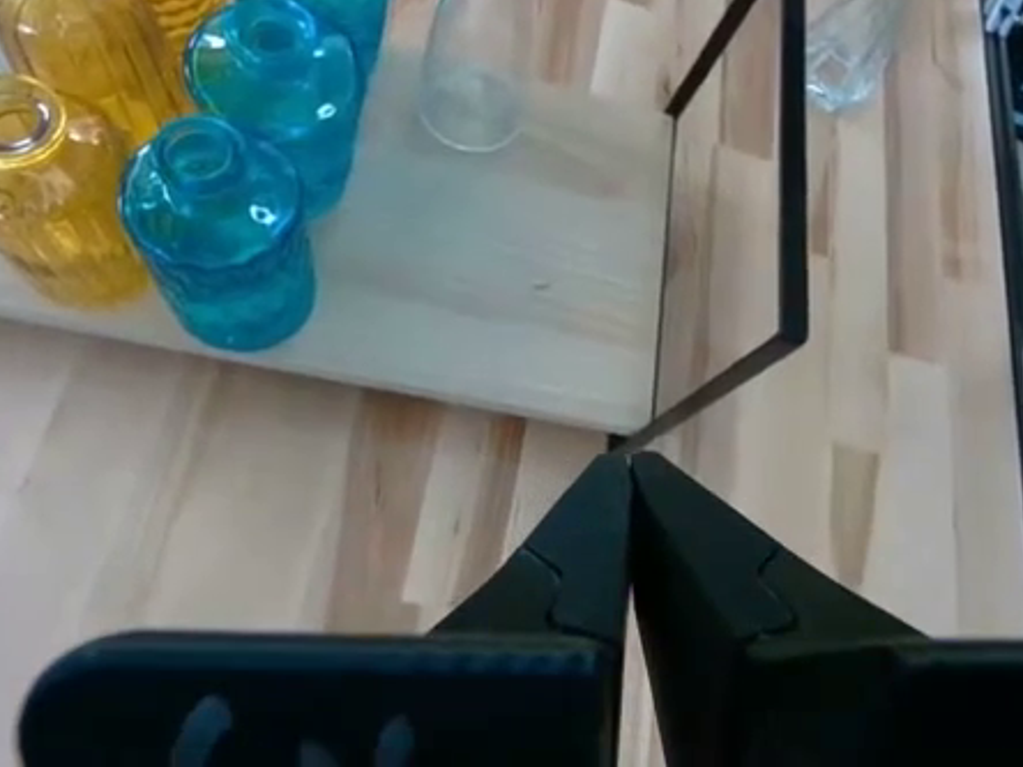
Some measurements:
Packing a shelf left to right in the order shown in the photo, does the teal-blue vase at pixel <210, 187> go in after or before the amber-yellow vase at pixel <33, 148>?
after
Consider two statements: the amber-yellow vase at pixel <33, 148> is to the right of the teal-blue vase at pixel <210, 187>, and the amber-yellow vase at pixel <33, 148> is to the left of the teal-blue vase at pixel <210, 187>. Which statement fails, the second claim or the first claim?
the first claim
